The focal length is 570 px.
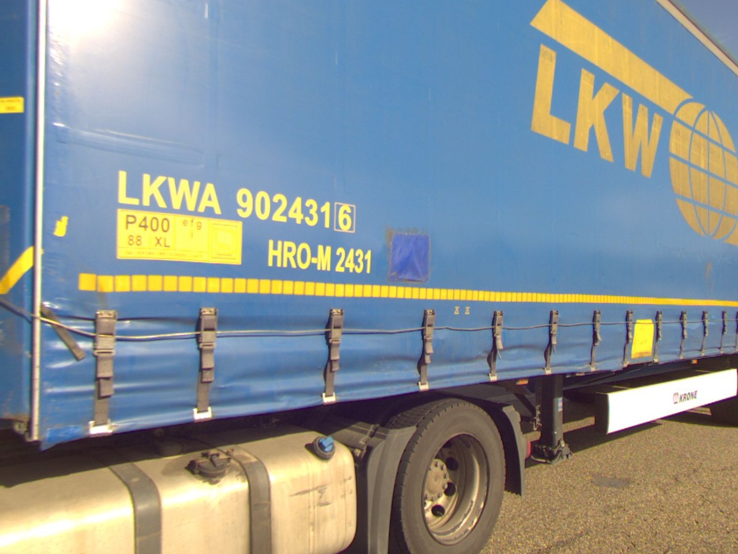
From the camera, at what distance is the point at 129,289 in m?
1.87

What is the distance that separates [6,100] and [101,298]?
2.20 ft

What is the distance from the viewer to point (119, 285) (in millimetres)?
1854

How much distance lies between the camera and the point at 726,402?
697 cm

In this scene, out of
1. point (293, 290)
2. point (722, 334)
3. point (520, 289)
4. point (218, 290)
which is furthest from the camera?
point (722, 334)

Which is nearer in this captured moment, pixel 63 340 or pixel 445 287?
pixel 63 340

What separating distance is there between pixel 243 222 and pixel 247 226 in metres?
0.02

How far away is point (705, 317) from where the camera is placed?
552 centimetres

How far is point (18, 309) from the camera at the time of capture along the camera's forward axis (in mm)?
1740

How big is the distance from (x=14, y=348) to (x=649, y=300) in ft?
14.8

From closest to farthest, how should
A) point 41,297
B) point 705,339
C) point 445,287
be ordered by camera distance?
point 41,297, point 445,287, point 705,339

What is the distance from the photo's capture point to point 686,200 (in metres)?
5.32

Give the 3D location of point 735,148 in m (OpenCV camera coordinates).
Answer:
(3.94, -1.32, 6.36)

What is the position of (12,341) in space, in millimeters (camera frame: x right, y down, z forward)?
(-1104, 192, 1730)

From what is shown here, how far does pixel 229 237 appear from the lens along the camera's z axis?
2548 mm

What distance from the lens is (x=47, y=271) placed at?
5.71 feet

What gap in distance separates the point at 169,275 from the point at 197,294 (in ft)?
0.61

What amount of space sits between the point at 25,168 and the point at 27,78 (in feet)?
0.89

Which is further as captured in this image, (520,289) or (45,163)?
(520,289)

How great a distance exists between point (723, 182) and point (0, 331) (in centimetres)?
653

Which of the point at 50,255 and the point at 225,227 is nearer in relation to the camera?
the point at 50,255

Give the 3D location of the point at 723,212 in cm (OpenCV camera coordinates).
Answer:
(365, -63, 608)

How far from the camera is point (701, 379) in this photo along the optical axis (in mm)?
5784
